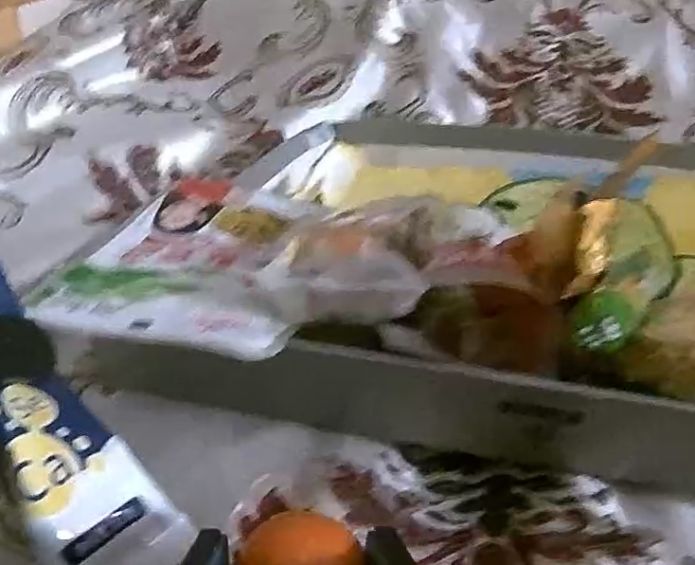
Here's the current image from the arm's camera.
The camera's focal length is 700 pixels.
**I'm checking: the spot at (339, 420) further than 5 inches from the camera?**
yes

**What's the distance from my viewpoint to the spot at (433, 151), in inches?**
It's roughly 17.0 inches from the lens.

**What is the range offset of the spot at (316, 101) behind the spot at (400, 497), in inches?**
Just about 12.0 inches.

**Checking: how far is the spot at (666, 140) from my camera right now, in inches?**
About 19.0 inches from the camera.

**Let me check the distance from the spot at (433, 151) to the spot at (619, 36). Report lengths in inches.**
roughly 10.2 inches

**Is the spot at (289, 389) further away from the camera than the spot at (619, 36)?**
no

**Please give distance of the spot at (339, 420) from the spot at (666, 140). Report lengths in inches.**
It's about 15.3 inches.

